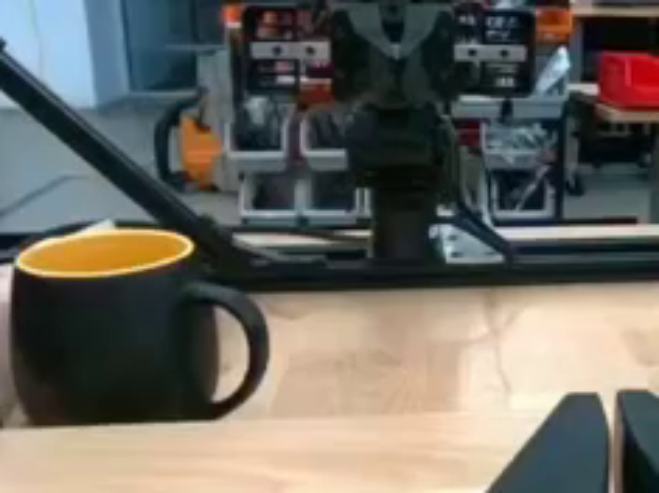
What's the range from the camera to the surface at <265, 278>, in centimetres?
76.8
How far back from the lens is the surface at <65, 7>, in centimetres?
532.2
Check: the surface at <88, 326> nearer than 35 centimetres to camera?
No.
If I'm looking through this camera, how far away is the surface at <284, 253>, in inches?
32.1
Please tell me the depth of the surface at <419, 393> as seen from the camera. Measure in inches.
22.4
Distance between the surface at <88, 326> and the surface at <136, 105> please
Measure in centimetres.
504.7
